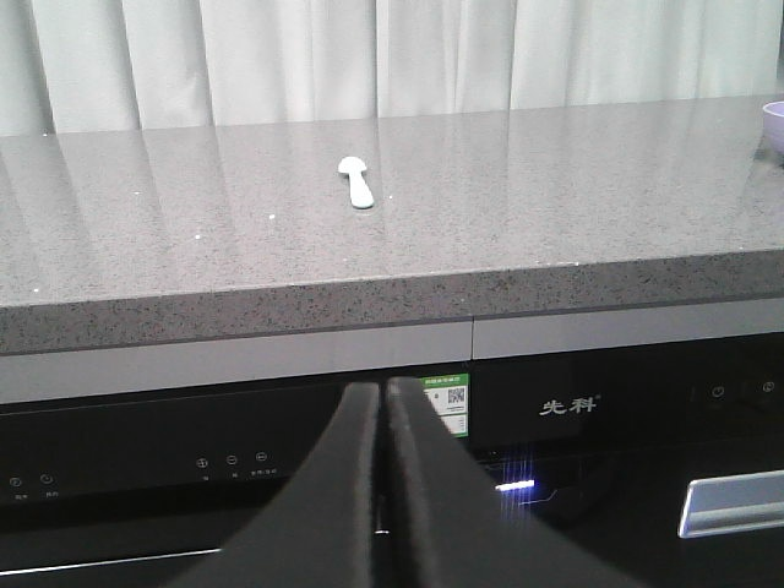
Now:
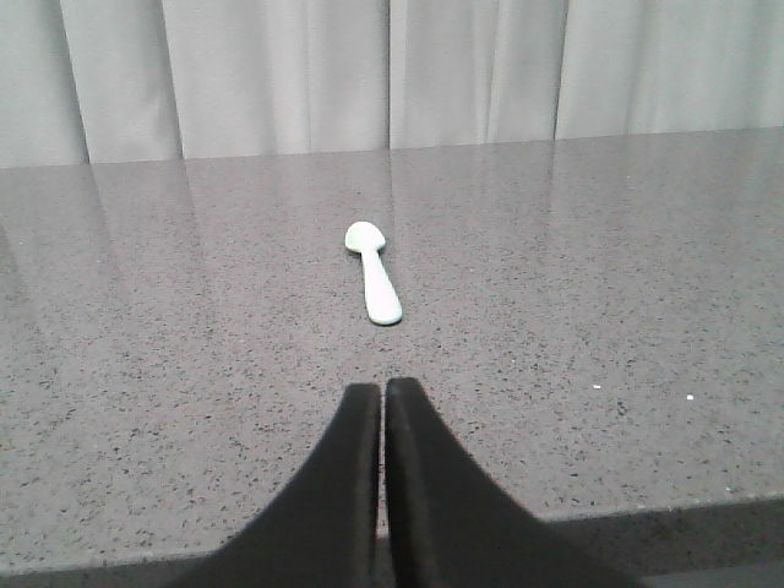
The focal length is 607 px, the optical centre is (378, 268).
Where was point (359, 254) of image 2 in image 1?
[347, 175]
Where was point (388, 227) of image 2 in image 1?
[372, 162]
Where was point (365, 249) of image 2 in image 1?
[352, 172]
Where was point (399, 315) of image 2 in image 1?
[372, 203]
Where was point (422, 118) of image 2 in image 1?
[402, 92]
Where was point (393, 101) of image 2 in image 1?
[380, 79]
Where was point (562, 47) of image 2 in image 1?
[513, 35]
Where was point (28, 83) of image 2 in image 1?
[95, 66]
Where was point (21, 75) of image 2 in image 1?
[89, 60]
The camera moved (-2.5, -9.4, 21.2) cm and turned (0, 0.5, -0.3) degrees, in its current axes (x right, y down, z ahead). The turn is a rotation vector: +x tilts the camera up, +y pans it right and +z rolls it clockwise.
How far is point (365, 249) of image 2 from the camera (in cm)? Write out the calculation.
Same point in image 1: (352, 172)
Lens distortion: small
Without the rotation = (352, 172) rotated by (0, -0.5, 0.3) degrees = (347, 172)
Shift in y = 172 - 249 = -77 px
Pixels from centre = 172 - 268 = -96 px
Depth = (focal length × move down - pixels from centre × move ahead) / shift = (607 × (-9.4) - (-96) × 21.2) / (-77) = (-5705.8 - (-2035.2)) / (-77) = -3670.6 / (-77) = 47.7 cm
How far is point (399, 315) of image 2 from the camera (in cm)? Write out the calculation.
Same point in image 1: (372, 203)
Lens distortion: small
Without the rotation = (372, 203) rotated by (0, -0.5, 0.3) degrees = (367, 203)
Shift in y = 203 - 315 = -112 px
Pixels from centre = 203 - 268 = -65 px
Depth = (focal length × move down - pixels from centre × move ahead) / shift = (607 × (-9.4) - (-65) × 21.2) / (-112) = (-5705.8 - (-1378)) / (-112) = -4327.8 / (-112) = 38.6 cm
